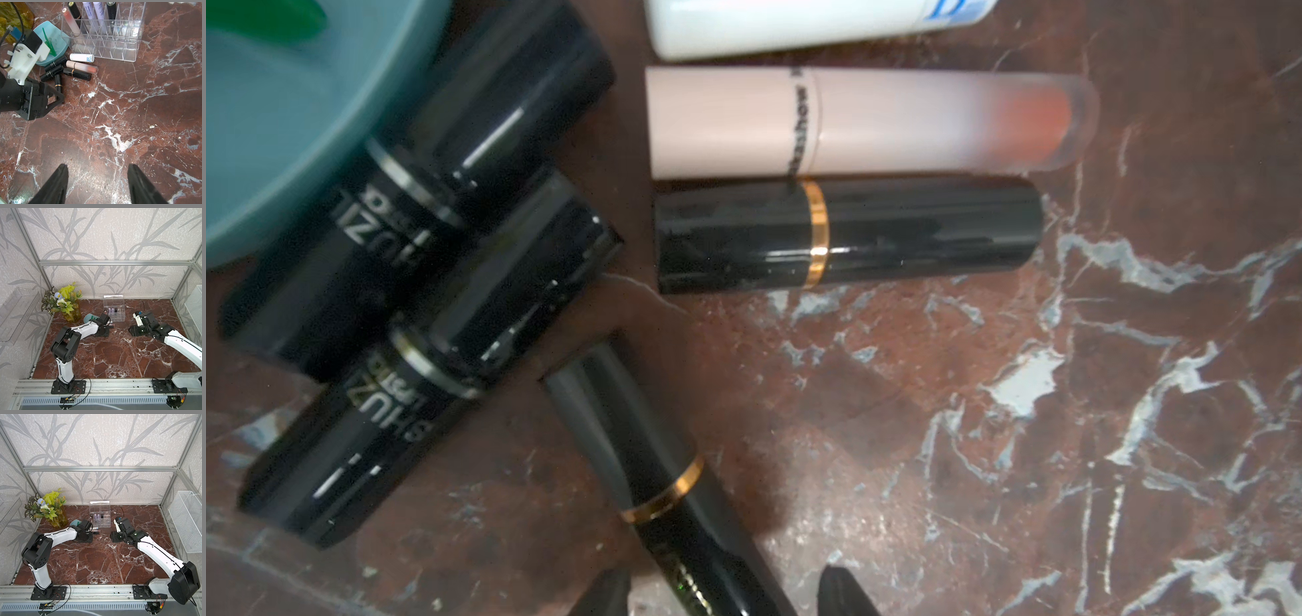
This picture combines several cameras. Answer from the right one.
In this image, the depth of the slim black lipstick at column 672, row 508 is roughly 9cm.
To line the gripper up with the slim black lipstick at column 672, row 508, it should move 1cm left and 2cm up.
